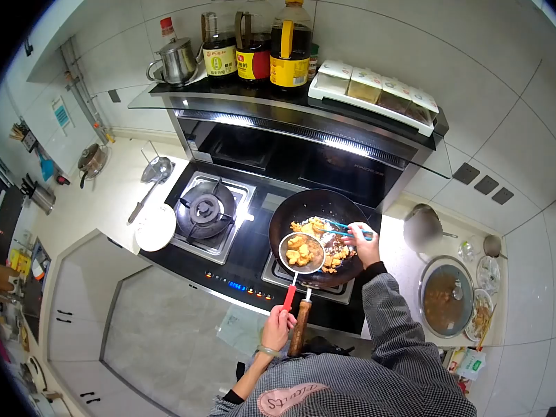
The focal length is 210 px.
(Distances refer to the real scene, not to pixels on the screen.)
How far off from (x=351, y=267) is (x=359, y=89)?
53.5cm

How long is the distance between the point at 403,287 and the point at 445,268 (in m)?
0.182

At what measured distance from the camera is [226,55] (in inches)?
16.87

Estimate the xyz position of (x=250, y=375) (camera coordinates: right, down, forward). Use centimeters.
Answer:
(-7.2, 36.3, 36.1)

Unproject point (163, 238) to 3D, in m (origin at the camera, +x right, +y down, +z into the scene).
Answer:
(-0.440, 0.108, 0.731)

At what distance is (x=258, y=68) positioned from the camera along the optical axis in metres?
0.453

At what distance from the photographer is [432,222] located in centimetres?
68.6

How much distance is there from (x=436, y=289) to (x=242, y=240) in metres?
0.744

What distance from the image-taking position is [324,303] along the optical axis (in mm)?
832

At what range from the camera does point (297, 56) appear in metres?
0.376

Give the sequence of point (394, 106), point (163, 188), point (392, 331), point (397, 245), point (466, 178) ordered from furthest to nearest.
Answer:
point (163, 188), point (397, 245), point (466, 178), point (394, 106), point (392, 331)

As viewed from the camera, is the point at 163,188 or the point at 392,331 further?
the point at 163,188

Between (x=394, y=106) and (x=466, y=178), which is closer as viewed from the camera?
(x=394, y=106)

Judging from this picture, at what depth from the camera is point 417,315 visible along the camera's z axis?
23.24 inches

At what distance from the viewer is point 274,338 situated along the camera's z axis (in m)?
0.422

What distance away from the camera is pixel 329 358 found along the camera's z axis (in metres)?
0.352

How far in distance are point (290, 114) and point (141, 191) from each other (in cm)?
75.4

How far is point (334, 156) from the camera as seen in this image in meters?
0.862

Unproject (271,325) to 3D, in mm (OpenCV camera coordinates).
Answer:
(-21, 271, 444)

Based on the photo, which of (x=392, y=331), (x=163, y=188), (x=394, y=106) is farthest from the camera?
(x=163, y=188)

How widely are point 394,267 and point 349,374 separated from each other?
20.62 inches

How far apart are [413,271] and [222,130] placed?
3.510 feet

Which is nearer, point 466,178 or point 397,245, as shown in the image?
point 466,178
